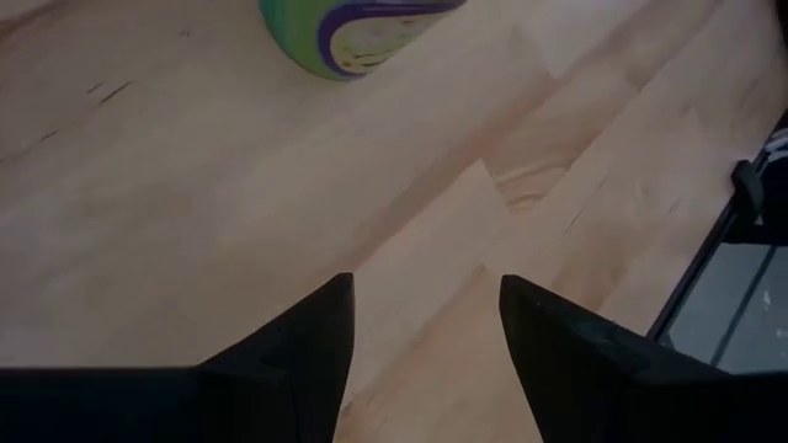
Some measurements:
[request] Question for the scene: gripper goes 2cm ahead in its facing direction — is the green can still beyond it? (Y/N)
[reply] Y
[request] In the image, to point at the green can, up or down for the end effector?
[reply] up
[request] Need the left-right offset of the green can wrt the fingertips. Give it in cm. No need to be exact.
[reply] left by 3cm
